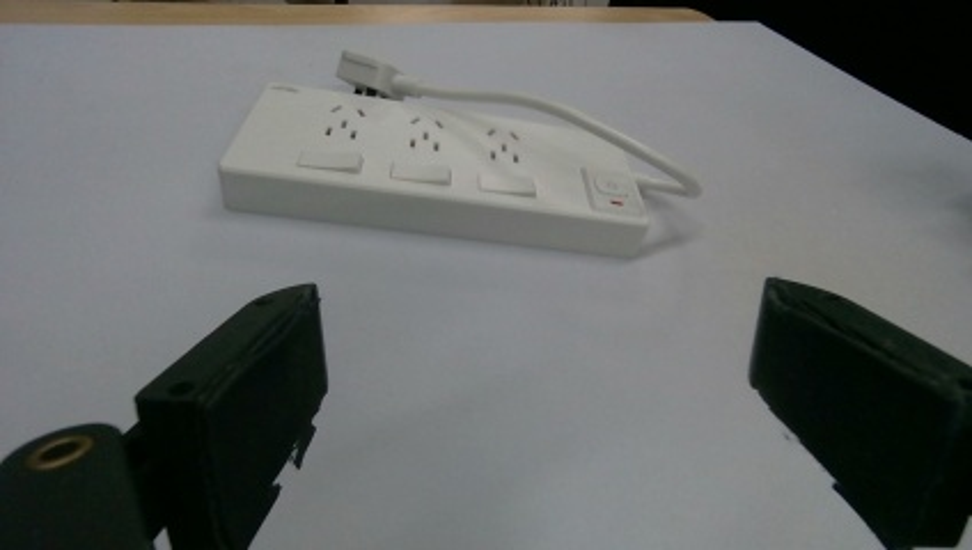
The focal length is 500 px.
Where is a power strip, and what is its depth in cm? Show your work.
Location: (338, 156)
Edge pixels: (232, 143), (637, 194)
Apparent size = √((637 - 232)² + (194 - 143)²) = 408 px
Real size ≈ 20.9 cm
Depth = focal length × real size / apparent size = 500 × 20.9 / 408 = 25.6 cm
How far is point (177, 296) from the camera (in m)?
0.204
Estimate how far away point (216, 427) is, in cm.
6.1
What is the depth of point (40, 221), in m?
0.218
